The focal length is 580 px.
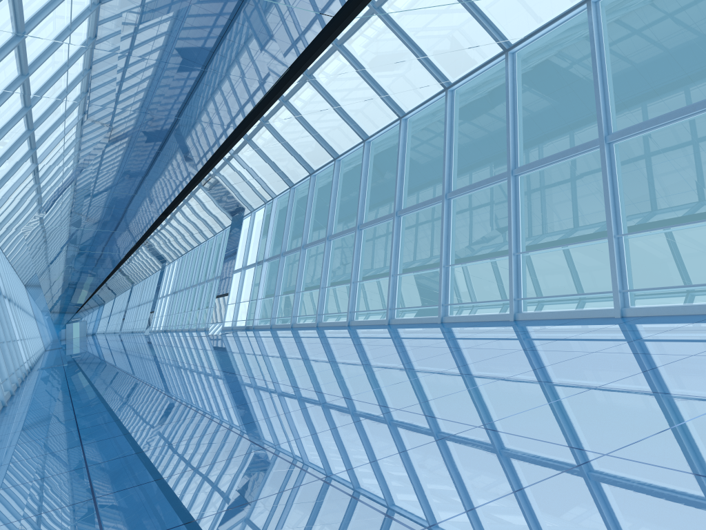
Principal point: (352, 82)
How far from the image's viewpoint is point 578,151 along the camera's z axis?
855 centimetres

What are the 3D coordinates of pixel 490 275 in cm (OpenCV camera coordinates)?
(979, 1371, 4156)

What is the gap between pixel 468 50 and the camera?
9665 millimetres

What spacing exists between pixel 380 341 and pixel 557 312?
2.70m

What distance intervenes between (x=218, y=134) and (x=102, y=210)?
7.99 meters

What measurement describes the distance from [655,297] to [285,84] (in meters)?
50.2

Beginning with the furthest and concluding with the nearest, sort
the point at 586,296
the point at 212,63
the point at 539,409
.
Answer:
the point at 586,296
the point at 212,63
the point at 539,409

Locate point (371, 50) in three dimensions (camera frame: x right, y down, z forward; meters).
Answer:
(0.25, -0.43, 7.65)

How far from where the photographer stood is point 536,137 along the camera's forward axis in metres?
49.8

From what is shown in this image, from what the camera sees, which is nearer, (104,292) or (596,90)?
(596,90)

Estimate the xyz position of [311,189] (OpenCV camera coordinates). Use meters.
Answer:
(-1.33, 3.46, 18.97)

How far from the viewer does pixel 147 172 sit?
12123mm

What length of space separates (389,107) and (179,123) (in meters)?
4.56

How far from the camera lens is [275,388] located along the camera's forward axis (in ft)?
20.4

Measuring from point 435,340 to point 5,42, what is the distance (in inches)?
262

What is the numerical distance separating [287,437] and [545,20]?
7399mm

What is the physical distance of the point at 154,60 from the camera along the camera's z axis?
7.19m

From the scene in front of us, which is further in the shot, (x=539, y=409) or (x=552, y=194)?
(x=552, y=194)

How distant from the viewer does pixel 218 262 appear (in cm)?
2844

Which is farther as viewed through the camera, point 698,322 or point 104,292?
point 104,292

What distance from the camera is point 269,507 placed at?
2.70 m

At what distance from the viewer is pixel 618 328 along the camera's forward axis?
6.29 meters

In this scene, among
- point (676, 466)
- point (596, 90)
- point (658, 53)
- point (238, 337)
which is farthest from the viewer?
point (658, 53)
